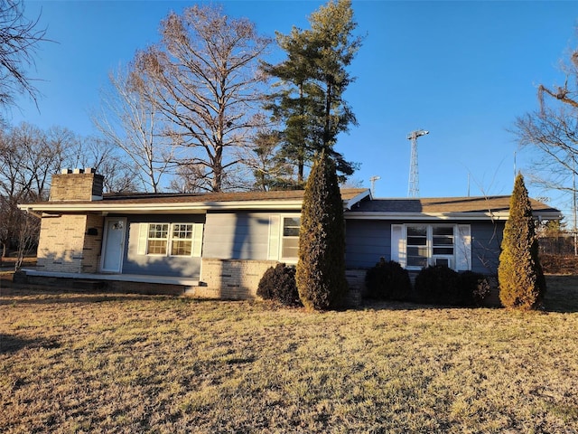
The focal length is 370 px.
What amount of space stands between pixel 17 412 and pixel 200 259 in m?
8.68

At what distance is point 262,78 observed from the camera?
69.9 feet

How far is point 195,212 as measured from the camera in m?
12.2

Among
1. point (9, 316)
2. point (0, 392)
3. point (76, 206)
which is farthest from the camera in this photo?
point (76, 206)

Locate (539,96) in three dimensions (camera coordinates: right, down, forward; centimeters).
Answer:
(1051, -506, 1567)

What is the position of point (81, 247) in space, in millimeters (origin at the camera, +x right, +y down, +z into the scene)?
(-7035, 1027, 12680)

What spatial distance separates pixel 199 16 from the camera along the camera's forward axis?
20.7 m

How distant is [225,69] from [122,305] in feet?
52.9

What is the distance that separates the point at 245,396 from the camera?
3.75 meters

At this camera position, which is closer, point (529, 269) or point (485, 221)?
point (529, 269)

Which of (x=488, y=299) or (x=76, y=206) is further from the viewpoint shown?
(x=76, y=206)

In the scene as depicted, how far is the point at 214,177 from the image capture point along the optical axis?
857 inches

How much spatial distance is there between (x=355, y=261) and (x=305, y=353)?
603 centimetres

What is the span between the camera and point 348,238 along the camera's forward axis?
1108 cm

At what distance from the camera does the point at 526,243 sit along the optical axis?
328 inches

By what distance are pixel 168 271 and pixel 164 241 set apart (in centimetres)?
104

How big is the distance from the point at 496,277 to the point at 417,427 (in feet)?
24.9

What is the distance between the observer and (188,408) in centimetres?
348

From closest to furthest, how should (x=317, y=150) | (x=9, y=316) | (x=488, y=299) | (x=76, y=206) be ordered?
(x=9, y=316) → (x=488, y=299) → (x=76, y=206) → (x=317, y=150)

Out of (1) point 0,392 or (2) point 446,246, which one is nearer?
(1) point 0,392

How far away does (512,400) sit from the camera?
372 centimetres

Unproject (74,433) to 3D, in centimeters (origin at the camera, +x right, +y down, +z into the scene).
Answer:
(-174, 175, 303)

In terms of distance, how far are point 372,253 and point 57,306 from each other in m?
8.21
